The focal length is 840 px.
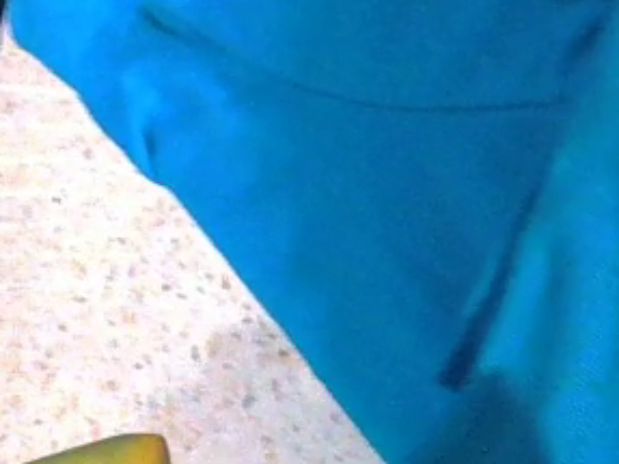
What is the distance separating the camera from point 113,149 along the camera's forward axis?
0.864 feet

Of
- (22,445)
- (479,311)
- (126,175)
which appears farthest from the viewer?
(22,445)

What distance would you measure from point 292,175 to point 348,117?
0.020 m

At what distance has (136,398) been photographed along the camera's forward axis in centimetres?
25.2

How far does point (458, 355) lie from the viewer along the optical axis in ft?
0.495

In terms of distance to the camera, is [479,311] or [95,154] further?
[95,154]

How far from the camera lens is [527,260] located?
138 millimetres

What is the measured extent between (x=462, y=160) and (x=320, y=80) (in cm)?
4.0

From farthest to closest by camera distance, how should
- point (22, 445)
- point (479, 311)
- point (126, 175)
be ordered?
point (22, 445)
point (126, 175)
point (479, 311)

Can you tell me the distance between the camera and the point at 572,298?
0.131 m

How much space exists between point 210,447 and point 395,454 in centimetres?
7.2

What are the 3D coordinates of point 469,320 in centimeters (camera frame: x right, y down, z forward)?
(2.8, 1.6, 14.8)

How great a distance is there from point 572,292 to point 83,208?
18.9cm

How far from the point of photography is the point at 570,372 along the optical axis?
5.18 inches

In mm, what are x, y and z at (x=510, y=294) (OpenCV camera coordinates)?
(34, 11, 141)

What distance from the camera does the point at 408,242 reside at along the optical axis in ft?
0.522

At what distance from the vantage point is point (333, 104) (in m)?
0.173

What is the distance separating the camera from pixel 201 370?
0.738 feet

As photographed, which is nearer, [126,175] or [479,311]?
[479,311]

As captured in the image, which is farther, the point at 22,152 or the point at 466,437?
the point at 22,152

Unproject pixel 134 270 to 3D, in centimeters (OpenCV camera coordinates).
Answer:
(-5.1, 1.1, 25.3)

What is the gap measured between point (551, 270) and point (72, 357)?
19.4 centimetres

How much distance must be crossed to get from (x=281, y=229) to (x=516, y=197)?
0.062 m
